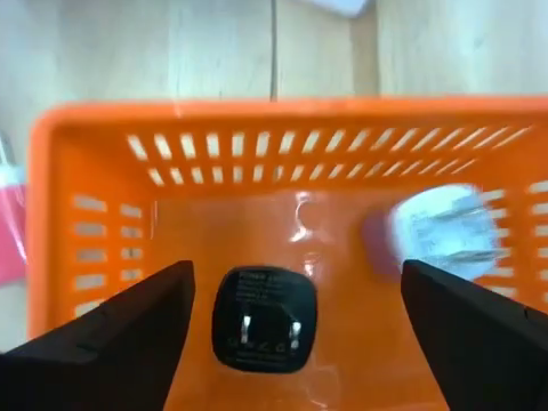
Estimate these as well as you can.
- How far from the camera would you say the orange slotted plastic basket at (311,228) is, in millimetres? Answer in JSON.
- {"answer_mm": 141}
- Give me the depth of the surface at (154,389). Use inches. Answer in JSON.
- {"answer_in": 3.1}
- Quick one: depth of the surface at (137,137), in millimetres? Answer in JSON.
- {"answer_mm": 93}
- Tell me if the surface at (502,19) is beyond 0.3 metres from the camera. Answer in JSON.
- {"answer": false}
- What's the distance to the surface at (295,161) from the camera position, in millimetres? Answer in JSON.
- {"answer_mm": 117}
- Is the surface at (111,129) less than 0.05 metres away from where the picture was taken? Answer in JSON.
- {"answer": false}
